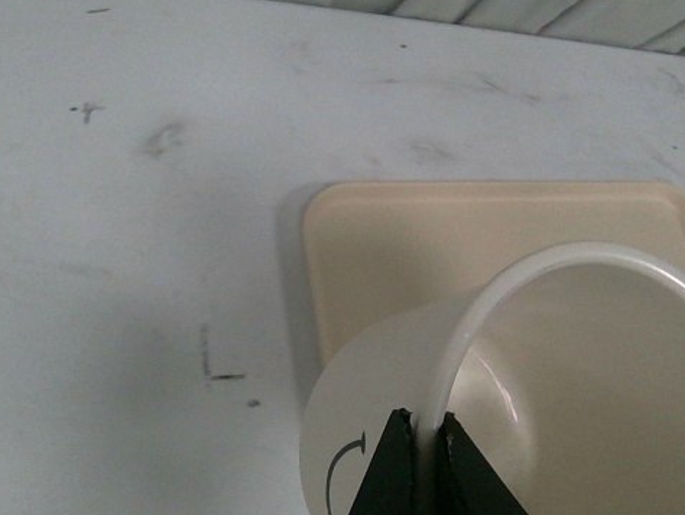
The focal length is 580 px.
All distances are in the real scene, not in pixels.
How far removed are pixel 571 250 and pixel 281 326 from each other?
0.732ft

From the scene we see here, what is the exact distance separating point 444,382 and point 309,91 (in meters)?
0.333

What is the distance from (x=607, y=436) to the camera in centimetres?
15.0

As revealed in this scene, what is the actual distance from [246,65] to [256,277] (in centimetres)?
15.6

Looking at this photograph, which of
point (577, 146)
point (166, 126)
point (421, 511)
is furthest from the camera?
point (577, 146)

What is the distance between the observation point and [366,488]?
0.077m

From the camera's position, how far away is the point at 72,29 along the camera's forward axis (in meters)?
0.373

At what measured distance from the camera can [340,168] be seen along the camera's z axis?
1.220ft

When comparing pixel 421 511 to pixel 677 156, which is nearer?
pixel 421 511

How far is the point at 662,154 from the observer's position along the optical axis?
45.9 cm

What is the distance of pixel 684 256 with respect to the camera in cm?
41.2

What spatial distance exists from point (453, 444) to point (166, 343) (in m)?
0.234

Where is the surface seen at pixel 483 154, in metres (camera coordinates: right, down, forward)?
(0.099, -0.072, 0.409)

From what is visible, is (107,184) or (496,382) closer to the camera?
(496,382)

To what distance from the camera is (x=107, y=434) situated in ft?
0.877

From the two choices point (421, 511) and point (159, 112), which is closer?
point (421, 511)

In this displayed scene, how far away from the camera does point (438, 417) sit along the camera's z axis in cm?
9.1

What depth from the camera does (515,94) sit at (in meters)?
0.447

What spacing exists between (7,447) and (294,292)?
155 millimetres

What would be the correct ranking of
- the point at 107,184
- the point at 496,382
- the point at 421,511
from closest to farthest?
the point at 421,511 → the point at 496,382 → the point at 107,184

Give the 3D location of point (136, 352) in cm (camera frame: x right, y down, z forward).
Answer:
(-10.3, 4.8, 28.8)

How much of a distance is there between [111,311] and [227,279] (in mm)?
61

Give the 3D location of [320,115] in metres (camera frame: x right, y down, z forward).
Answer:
(-0.015, -0.094, 0.389)
